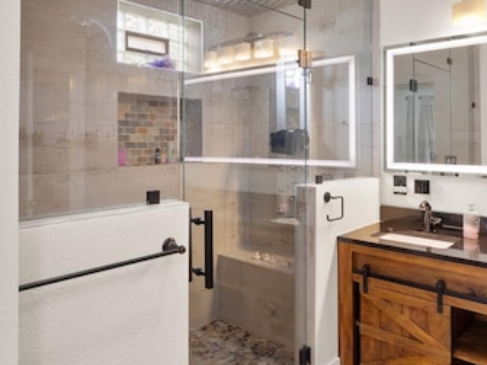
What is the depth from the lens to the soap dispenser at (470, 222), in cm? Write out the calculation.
Opposite edges: (471, 204), (471, 240)
Physical size parallel to the image plane ≈ 20.2 cm
Size in pixels = 240 − 204 = 36 px
Focal length ≈ 420 px
Depth = focal length × physical size / size in pixels = 420 × 20.2 / 36 = 235.7 cm
